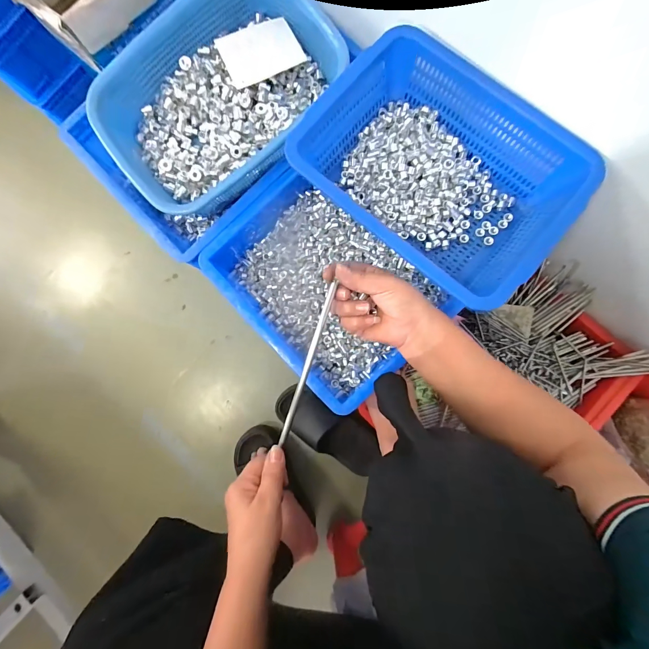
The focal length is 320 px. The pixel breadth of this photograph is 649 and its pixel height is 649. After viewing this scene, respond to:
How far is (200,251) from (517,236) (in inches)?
16.91

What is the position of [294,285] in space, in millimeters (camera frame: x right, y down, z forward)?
(-47, -63, 516)

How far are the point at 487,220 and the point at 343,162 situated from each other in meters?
0.22

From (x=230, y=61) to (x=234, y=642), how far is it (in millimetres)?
685

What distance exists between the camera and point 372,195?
0.45m

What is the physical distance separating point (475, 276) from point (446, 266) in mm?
41

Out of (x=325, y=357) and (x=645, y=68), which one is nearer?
(x=325, y=357)

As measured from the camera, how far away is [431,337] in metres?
0.35

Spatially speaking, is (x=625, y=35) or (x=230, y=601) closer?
(x=230, y=601)

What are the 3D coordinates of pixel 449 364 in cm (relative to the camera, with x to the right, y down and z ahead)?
(13.1, 4.2, 34.2)

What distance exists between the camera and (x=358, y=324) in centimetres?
36.9

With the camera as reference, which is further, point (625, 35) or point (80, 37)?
point (625, 35)

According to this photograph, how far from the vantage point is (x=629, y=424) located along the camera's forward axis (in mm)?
623

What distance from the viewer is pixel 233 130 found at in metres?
0.48

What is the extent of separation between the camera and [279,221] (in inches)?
19.90

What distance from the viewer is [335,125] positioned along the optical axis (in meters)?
0.41

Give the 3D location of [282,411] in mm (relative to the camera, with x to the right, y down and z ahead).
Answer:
(-89, 184, 685)

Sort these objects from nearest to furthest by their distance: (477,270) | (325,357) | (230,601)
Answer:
(230,601), (477,270), (325,357)

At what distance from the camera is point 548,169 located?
1.316ft

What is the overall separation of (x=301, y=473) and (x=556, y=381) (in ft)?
1.76

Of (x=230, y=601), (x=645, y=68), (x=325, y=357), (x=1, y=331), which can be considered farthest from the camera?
(x=1, y=331)

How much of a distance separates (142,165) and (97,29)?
0.17 metres

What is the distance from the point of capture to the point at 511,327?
58.3cm
